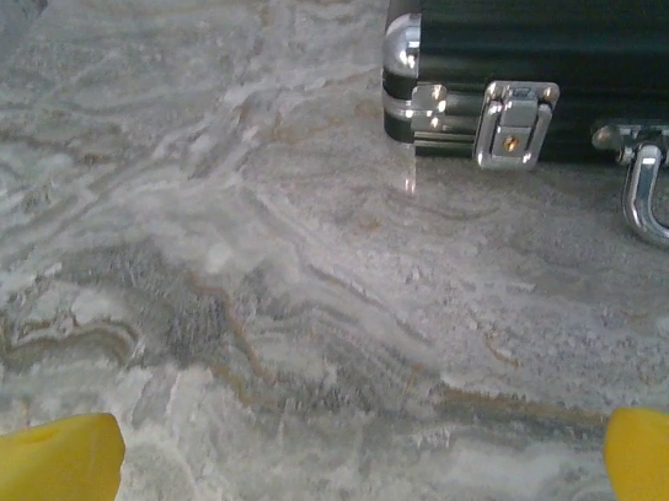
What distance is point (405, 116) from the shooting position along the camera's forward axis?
19.6 cm

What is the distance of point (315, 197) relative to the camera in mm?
220

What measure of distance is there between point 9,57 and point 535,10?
0.315 meters

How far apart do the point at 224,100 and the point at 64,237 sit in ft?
0.355

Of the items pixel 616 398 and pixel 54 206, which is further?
pixel 54 206

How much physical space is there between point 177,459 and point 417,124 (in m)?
0.154

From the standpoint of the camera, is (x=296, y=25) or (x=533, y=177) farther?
(x=296, y=25)

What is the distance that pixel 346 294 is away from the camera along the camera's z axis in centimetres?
19.0

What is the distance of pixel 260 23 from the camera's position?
305 millimetres

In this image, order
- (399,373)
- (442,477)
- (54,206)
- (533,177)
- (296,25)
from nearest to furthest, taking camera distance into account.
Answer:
(442,477) < (399,373) < (533,177) < (54,206) < (296,25)

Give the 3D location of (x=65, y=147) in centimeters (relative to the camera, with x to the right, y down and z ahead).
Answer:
(-14.1, -5.4, 25.8)

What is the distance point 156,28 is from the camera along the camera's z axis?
31.6 centimetres

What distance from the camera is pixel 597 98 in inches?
6.85

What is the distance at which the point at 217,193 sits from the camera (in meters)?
0.228

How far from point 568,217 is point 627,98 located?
0.166ft

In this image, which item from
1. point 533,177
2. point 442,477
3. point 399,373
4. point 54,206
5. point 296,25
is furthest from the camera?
point 296,25

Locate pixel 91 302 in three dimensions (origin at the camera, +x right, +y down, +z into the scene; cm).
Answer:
(-10.0, 2.2, 20.2)

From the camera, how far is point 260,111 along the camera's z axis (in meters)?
0.258

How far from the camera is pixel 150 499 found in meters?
0.156

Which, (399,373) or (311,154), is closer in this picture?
(399,373)

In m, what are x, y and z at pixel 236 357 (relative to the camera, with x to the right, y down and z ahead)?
(-0.036, 0.040, 0.180)

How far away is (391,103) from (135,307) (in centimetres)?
13.3

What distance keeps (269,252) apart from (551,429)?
125 millimetres
